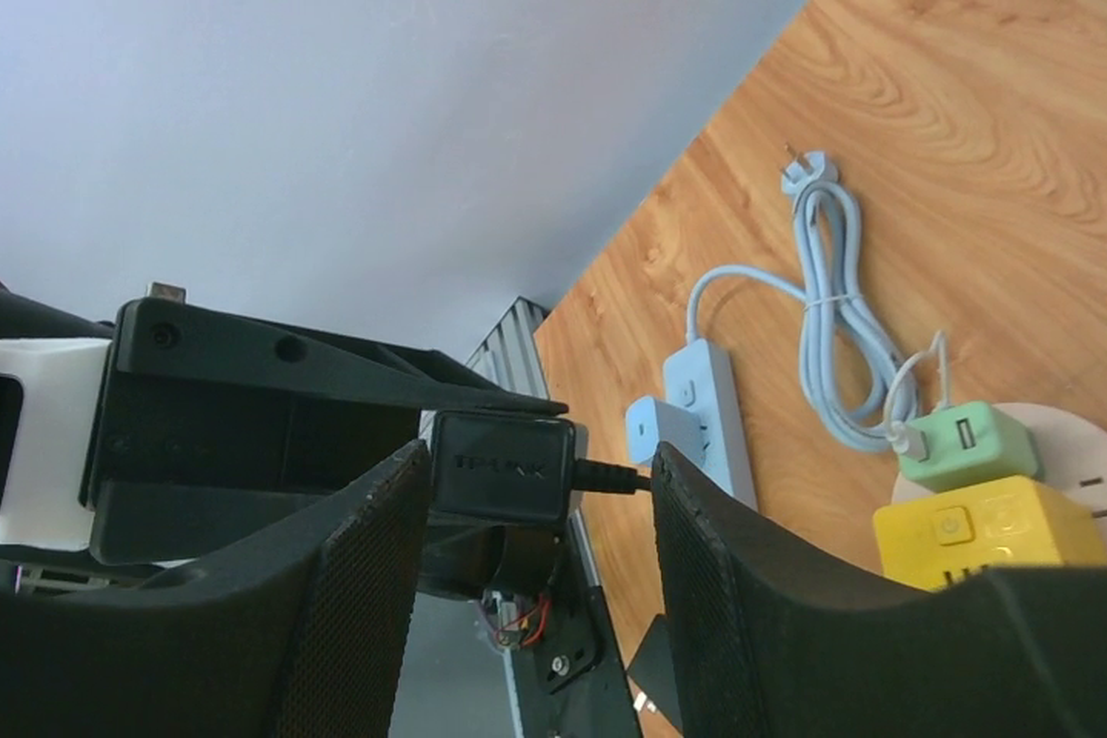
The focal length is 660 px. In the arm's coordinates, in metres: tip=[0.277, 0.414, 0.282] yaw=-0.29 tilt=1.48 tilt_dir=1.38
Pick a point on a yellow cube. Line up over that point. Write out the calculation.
Yellow cube: pixel (1006, 521)
Where the gripper would land: (579, 465)
Gap right in the image ≈ 0.039 m
Gap up in the image ≈ 0.013 m (as if seen from straight overhead; perspective puts the point's pixel below the landing spot)
Image right, in the arm's axes = (cos(yaw), sin(yaw)) = (cos(-0.29), sin(-0.29)) = (0.958, -0.286)
Image up, in the arm's axes = (-sin(yaw), cos(yaw)) = (0.286, 0.958)
Move = gap right × image right + gap up × image up = 0.039 × (0.958, -0.286) + 0.013 × (0.286, 0.958) = (0.041, 0.001) m
Target = tip + move = (0.277, 0.414) + (0.041, 0.001) = (0.318, 0.415) m
Distance to move = √(0.041² + 0.001²) = 0.041 m
Already lined up (within 0.02 m)? 0.041 ≥ 0.02, so no
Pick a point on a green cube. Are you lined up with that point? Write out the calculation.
Green cube: pixel (978, 442)
Where the gripper would land: (579, 465)
Gap right in the image ≈ 0.035 m
Gap up in the image ≈ 0.049 m
Image right, in the arm's axes = (cos(yaw), sin(yaw)) = (cos(-0.29), sin(-0.29)) = (0.958, -0.286)
Image up, in the arm's axes = (-sin(yaw), cos(yaw)) = (0.286, 0.958)
Move = gap right × image right + gap up × image up = 0.035 × (0.958, -0.286) + 0.049 × (0.286, 0.958) = (0.048, 0.037) m
Target = tip + move = (0.277, 0.414) + (0.048, 0.037) = (0.325, 0.451) m
Distance to move = √(0.048² + 0.037²) = 0.061 m
Lined up (within 0.02 m)? 0.061 ≥ 0.02, so no
